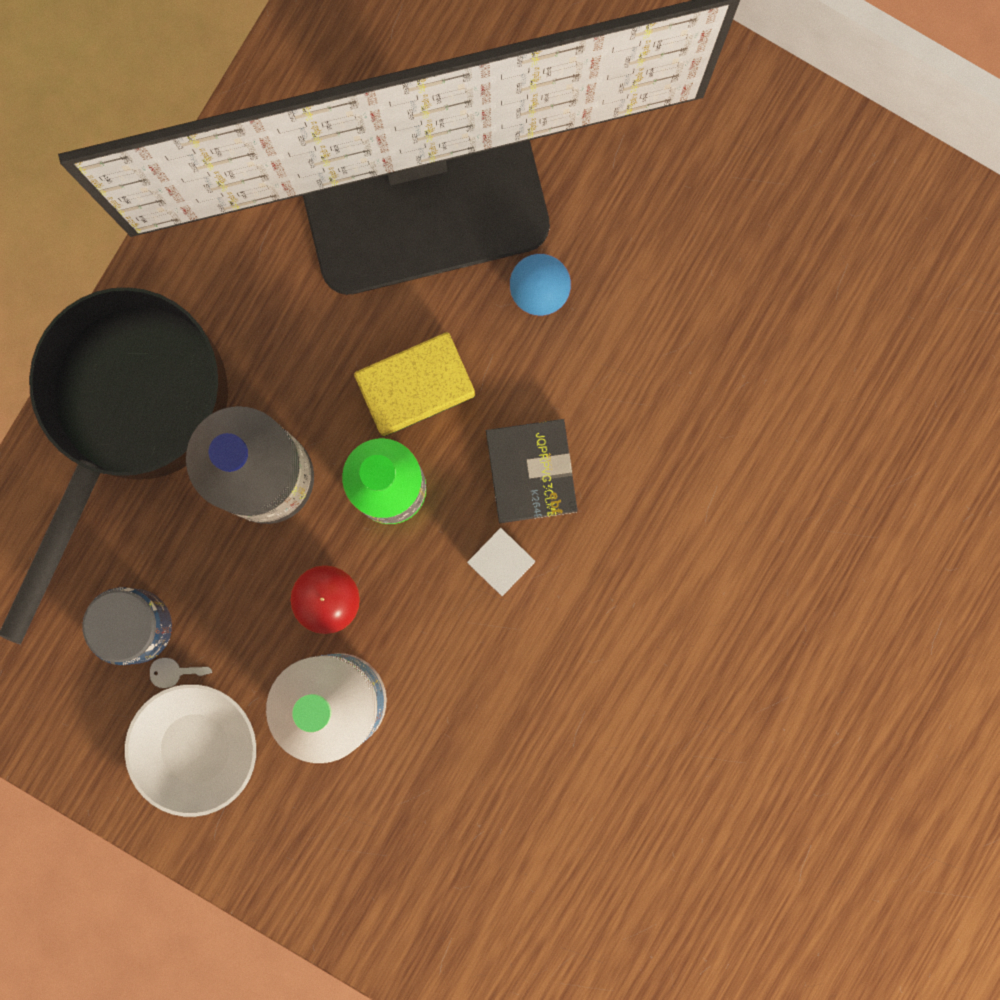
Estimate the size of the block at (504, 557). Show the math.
Physical size ≈ 4.3 cm
Endpoints: (485, 578), (517, 544)
Apparent size = √((517 − 485)² + (578 − 544)²) = 47 px
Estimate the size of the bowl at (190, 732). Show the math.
Physical size ≈ 11.9 cm
Endpoints: (190, 685), (190, 815)
Apparent size = 815 − 685 = 130 px
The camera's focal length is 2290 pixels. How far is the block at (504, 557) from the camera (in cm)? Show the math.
Distance = focal length × physical size / apparent size = 2290 × 4.3 / 47 = 209.5 cm
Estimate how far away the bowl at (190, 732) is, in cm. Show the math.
Distance = focal length × physical size / apparent size = 2290 × 11.9 / 130 = 209.6 cm
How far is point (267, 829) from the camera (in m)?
2.12
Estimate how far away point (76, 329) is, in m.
2.13
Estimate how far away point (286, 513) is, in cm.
208.2
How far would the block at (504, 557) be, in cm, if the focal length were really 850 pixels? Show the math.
Distance = focal length × physical size / apparent size = 850 × 4.3 / 47 = 77.8 cm
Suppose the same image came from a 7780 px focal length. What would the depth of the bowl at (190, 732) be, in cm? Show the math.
Distance = focal length × physical size / apparent size = 7780 × 11.9 / 130 = 712.2 cm
